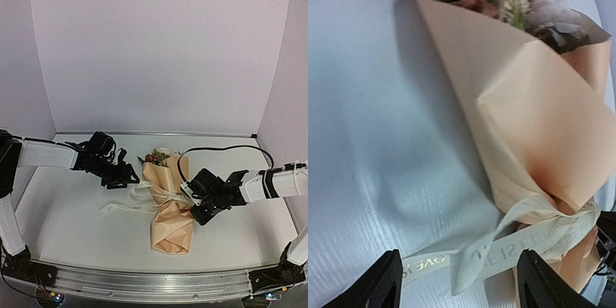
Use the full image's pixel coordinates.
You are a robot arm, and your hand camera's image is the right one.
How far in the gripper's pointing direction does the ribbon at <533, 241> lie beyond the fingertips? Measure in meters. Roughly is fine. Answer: approx. 0.06 meters
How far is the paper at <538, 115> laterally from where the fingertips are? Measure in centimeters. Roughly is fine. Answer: right 5 centimeters
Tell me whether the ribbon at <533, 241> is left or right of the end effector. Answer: right
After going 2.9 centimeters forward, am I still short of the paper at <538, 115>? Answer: yes
